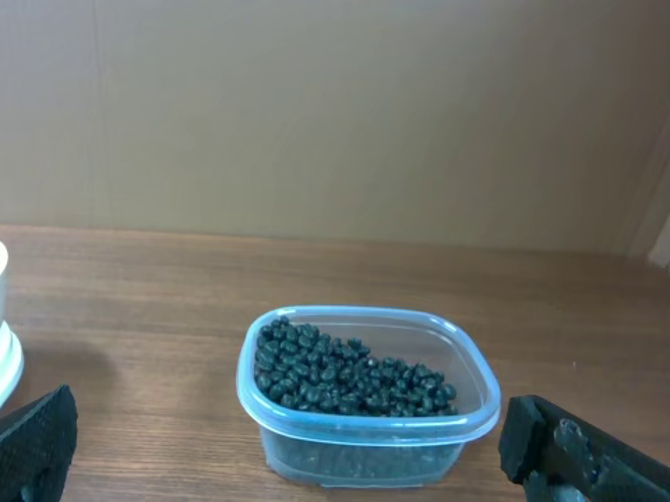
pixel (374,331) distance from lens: 13.7in
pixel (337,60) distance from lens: 21.3in
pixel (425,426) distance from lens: 9.8in
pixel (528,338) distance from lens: 18.6in
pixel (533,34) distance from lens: 21.7in
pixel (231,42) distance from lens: 20.5in
